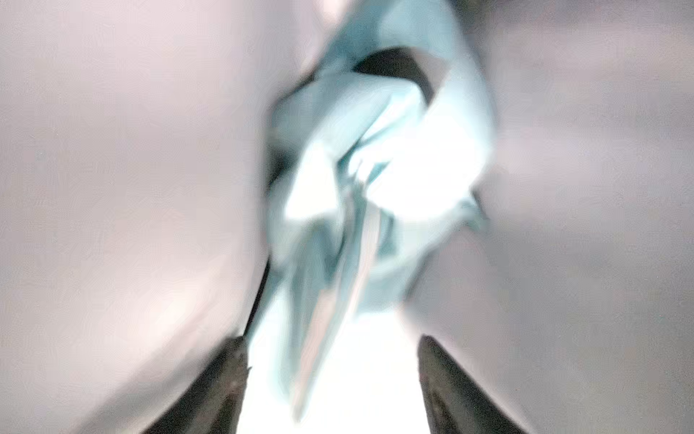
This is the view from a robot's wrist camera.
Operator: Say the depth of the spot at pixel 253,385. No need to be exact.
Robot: Maybe 10 cm.
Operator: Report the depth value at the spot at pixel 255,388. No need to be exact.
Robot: It's roughly 10 cm from the lens.
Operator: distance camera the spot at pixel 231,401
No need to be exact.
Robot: About 7 cm from the camera.
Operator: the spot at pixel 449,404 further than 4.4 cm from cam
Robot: Yes
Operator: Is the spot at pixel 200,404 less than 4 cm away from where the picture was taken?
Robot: No
